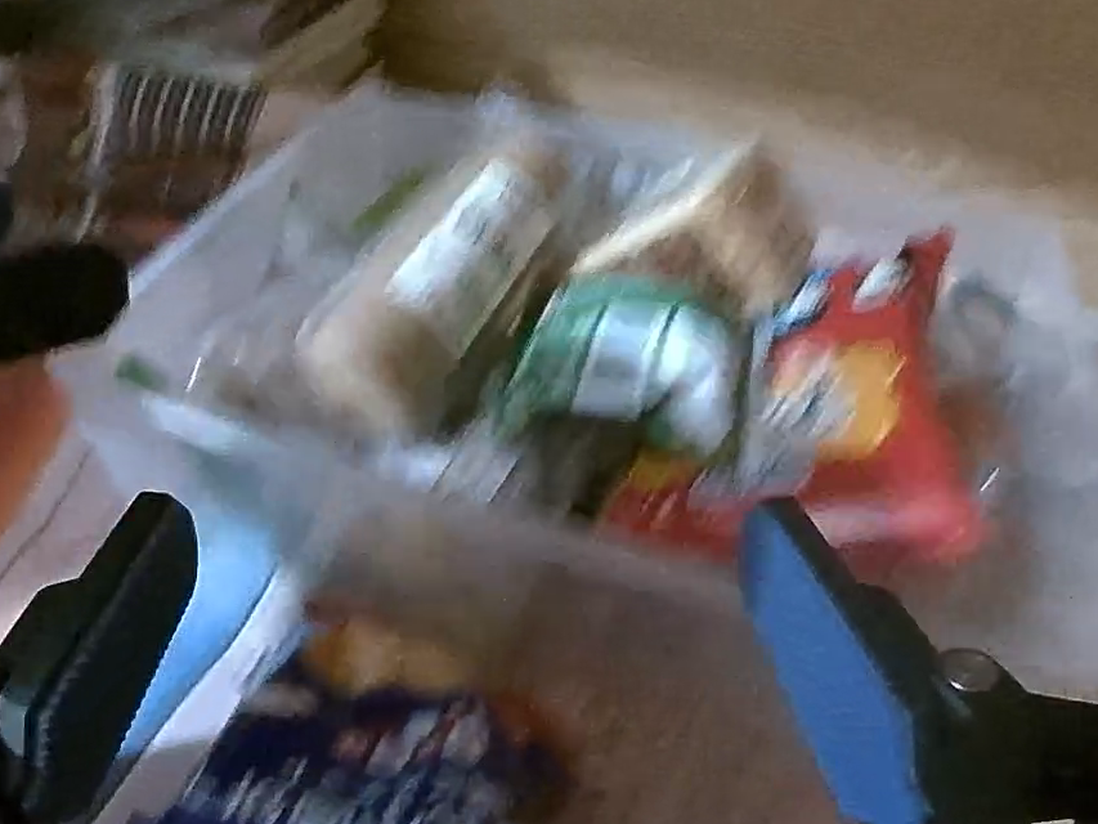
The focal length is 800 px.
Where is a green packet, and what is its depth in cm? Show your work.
Pixel: (624, 348)
Opposite edges: (523, 349), (746, 377)
Size in pixels = sqrt((746 - 523)^2 + (377 - 349)^2) = 225 px
Physical size ≈ 5.2 cm
Depth = focal length * physical size / size in pixels = 800 * 5.2 / 225 = 18.5 cm
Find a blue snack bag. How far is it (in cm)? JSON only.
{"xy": [367, 789], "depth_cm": 12.4}
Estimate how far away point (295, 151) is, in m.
0.253
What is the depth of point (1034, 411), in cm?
17.9
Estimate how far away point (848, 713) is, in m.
0.072
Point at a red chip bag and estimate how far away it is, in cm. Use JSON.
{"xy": [846, 435], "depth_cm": 15.2}
